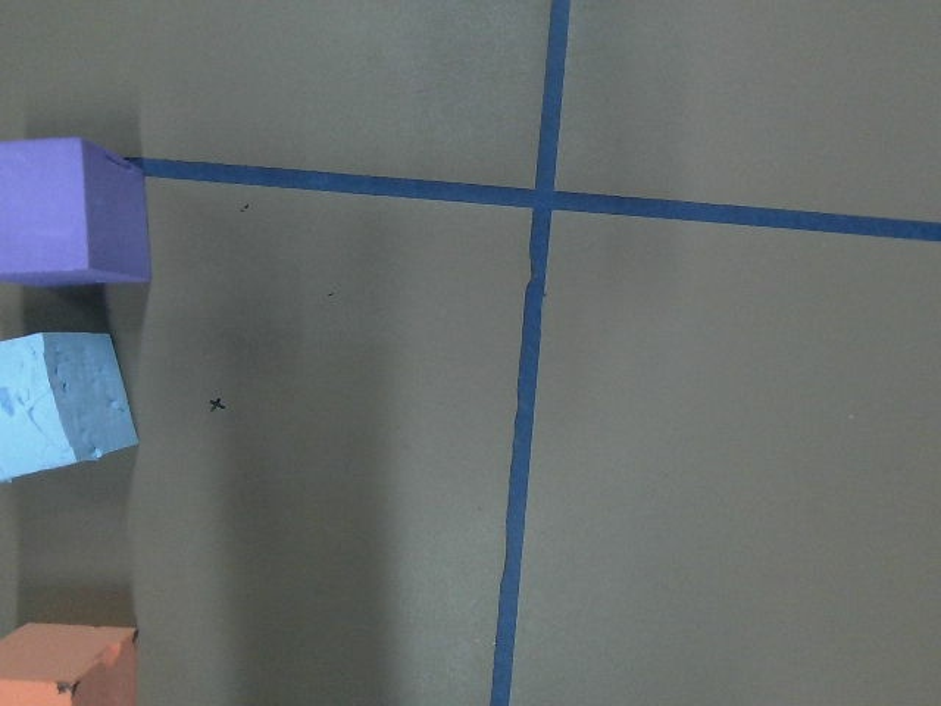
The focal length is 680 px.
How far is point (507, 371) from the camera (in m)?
0.37
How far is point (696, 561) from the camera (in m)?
0.37
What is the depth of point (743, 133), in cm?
36.4
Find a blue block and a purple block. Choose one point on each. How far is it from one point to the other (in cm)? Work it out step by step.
Blue block: pixel (63, 400), depth ≈ 31.3 cm
Purple block: pixel (74, 205), depth ≈ 30.3 cm
Offset across the image ≈ 8.9 cm
Depth offset = 31.3 - 30.3 = 1.0 cm
Distance = sqrt(offset across the image^2 + depth offset^2) = sqrt(8.9^2 + 1.0^2) = 9.0 cm
